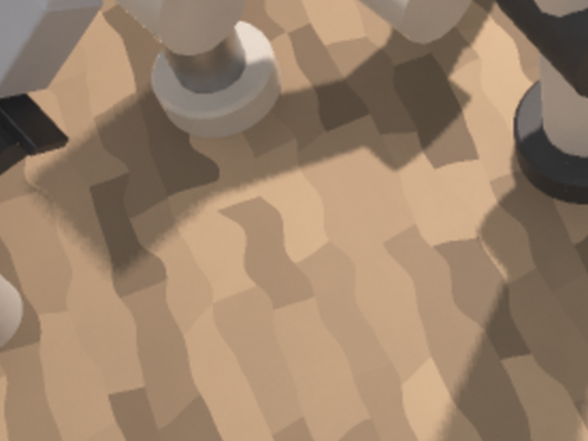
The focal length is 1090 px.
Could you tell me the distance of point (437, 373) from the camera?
786mm

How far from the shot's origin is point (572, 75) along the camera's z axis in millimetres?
681

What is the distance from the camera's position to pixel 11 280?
915 mm

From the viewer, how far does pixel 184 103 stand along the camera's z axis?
0.92 meters
